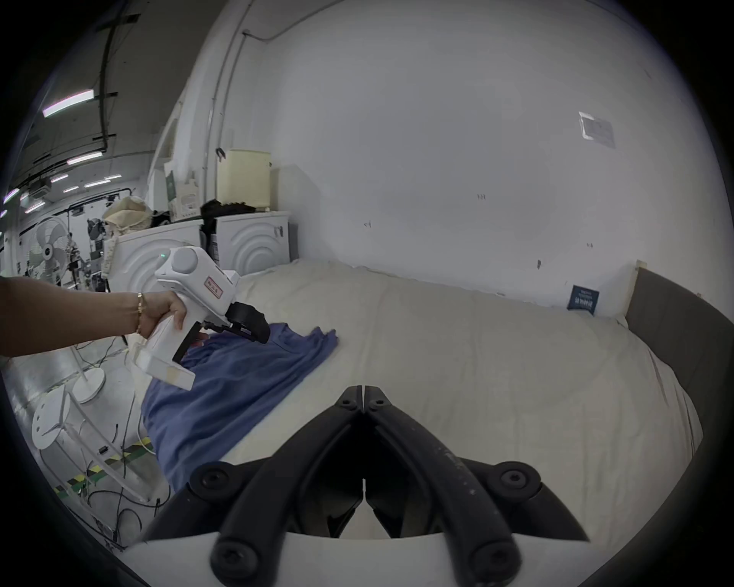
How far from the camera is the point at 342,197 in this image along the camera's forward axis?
1.317m

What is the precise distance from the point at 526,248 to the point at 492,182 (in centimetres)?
36.8

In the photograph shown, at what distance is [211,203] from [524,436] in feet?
5.845

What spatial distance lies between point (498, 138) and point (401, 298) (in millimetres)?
940

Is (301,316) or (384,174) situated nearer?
(301,316)

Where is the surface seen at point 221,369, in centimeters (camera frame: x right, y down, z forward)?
(-29.9, 15.5, 36.4)

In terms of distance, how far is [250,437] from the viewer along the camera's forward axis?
0.855 ft

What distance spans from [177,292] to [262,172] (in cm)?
156.1

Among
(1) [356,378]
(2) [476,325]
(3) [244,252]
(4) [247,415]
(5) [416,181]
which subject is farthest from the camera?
(3) [244,252]

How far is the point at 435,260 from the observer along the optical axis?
1128mm

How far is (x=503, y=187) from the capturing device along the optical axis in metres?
0.835

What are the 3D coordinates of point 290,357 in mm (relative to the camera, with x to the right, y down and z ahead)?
(-166, 138, 437)

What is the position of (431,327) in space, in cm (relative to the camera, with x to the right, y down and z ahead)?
(18.6, 9.6, 60.8)

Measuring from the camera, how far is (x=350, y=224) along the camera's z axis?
134.1 cm

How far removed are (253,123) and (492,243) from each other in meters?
2.397

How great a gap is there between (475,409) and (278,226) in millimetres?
1495

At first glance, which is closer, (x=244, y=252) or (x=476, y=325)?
(x=476, y=325)

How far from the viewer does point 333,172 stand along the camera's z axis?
1.293 metres

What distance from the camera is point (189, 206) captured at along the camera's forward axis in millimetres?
835

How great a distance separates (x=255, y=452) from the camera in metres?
0.238

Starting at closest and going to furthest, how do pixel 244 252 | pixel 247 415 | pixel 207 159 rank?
1. pixel 247 415
2. pixel 244 252
3. pixel 207 159

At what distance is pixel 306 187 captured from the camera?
1447 millimetres
